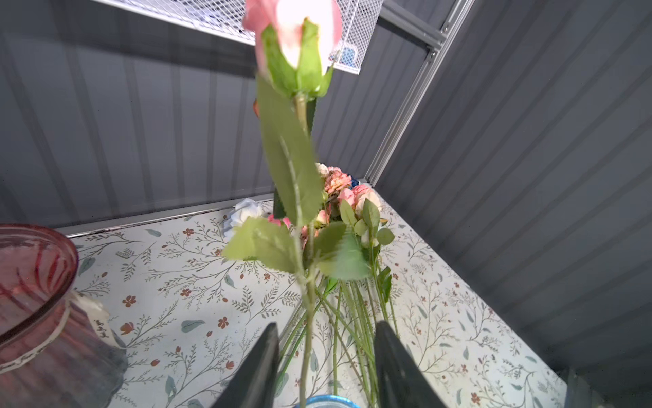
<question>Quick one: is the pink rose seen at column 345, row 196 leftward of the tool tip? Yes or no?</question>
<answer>no</answer>
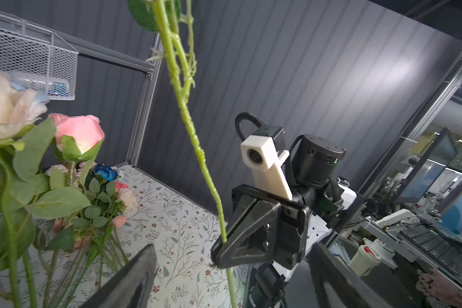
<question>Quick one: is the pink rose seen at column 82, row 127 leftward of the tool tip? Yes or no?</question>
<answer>yes</answer>
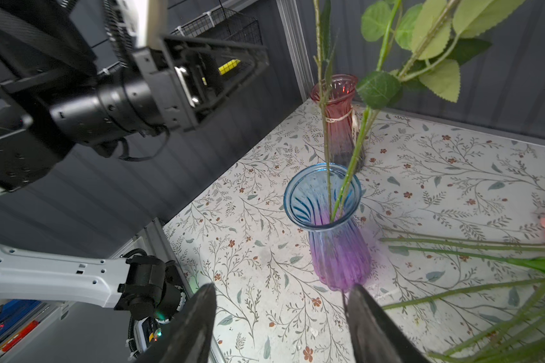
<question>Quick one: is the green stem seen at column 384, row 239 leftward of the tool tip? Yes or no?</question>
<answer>no</answer>
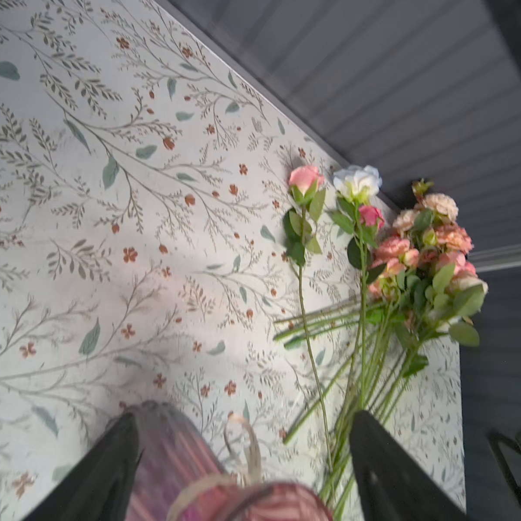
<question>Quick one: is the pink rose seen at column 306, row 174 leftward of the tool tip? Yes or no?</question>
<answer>no</answer>
